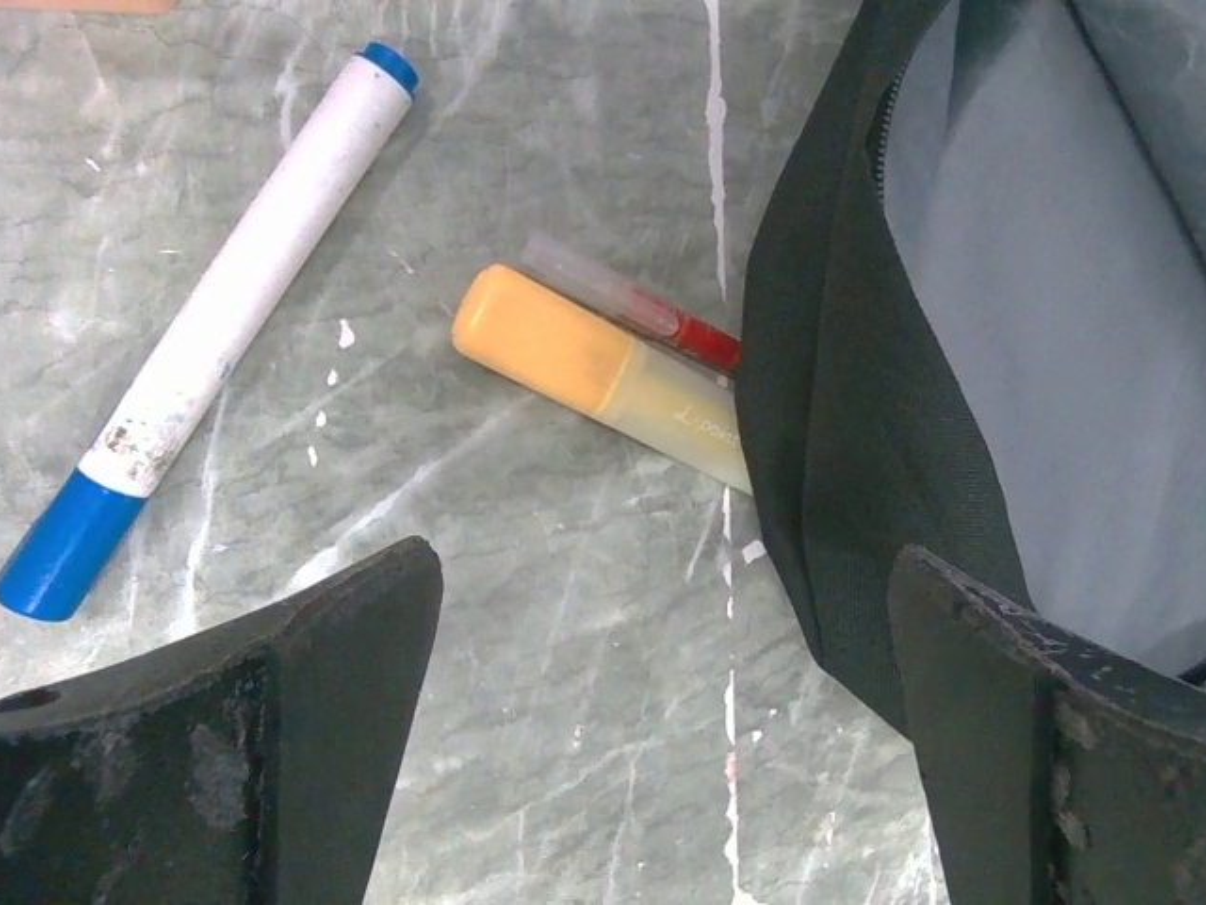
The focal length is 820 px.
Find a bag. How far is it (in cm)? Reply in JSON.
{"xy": [1116, 378], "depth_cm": 26.3}
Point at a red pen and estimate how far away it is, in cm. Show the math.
Position in the image: (605, 291)
Edge pixels: (524, 249), (738, 360)
Span in the image = sqrt((738 - 524)**2 + (360 - 249)**2) = 241 px
Real span ~ 6.4 cm
Depth = focal length * real span / span in the image = 820 * 6.4 / 241 = 21.8 cm
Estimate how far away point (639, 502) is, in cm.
23.1
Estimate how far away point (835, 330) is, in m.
0.174
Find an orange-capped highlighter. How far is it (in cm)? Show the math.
Position in the image: (522, 330)
Edge pixels: (463, 300), (738, 437)
Span in the image = sqrt((738 - 463)**2 + (437 - 300)**2) = 307 px
Real span ~ 7.9 cm
Depth = focal length * real span / span in the image = 820 * 7.9 / 307 = 21.1 cm
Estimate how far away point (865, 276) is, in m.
0.163
